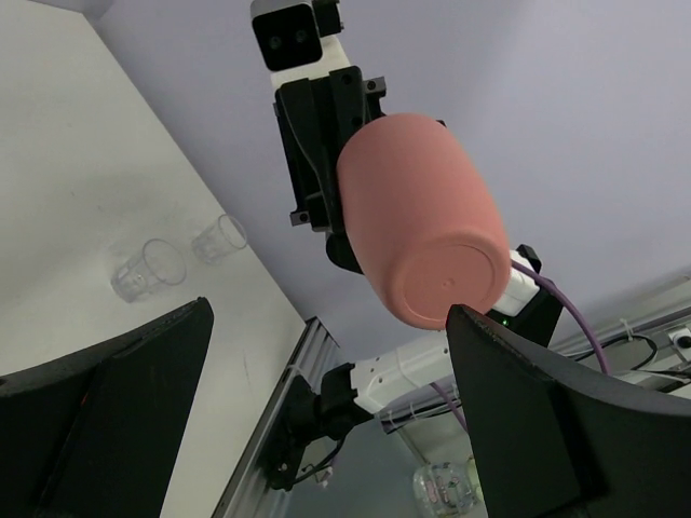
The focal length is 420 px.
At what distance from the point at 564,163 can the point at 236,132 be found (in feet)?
1.982

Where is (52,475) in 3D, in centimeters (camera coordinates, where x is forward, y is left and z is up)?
(7.1, 4.9, -3.6)

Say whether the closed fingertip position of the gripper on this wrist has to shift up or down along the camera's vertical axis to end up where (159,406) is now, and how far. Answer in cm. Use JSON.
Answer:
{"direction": "down", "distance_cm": 2.0}

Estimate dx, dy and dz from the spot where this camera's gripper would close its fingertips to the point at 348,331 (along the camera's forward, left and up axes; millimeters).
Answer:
(790, -15, -138)

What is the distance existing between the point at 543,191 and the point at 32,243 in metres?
0.777

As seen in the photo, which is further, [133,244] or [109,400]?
[133,244]

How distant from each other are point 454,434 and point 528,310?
0.714 metres

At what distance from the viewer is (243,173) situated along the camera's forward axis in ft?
2.741

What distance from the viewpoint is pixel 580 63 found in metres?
0.686

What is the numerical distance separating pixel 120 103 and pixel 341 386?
1.920 feet

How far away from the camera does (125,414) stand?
0.308ft

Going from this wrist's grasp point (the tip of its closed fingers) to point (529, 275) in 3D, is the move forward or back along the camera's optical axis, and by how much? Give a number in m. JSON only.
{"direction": "forward", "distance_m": 0.312}

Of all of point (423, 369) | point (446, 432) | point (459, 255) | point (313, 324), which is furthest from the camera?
point (446, 432)

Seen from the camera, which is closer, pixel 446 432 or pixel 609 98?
pixel 609 98

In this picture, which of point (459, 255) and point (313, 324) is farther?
point (313, 324)

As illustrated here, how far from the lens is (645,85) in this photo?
68.6 centimetres

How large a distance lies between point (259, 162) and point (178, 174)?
0.507ft

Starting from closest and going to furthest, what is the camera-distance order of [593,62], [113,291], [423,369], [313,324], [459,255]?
[459,255]
[113,291]
[423,369]
[593,62]
[313,324]

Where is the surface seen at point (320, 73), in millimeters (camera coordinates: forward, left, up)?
(296, 17, 132)

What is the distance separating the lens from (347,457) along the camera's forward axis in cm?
78.3

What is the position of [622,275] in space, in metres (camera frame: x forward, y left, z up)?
(0.809, -0.539, -0.027)

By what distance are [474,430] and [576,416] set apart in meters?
0.057

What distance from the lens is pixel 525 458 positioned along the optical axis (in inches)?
3.40

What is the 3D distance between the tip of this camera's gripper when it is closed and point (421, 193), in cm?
6.2

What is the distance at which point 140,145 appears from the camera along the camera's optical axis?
692 mm

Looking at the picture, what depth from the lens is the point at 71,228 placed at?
1.653 feet

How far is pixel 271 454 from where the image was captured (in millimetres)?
602
